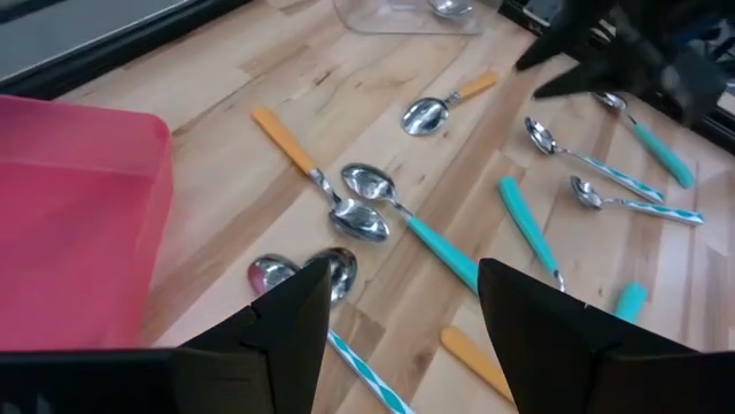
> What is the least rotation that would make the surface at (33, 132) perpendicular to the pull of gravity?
85°
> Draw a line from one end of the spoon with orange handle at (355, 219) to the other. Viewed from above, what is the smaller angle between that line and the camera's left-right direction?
46°
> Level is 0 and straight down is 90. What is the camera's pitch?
56°
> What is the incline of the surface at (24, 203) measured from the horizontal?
1°
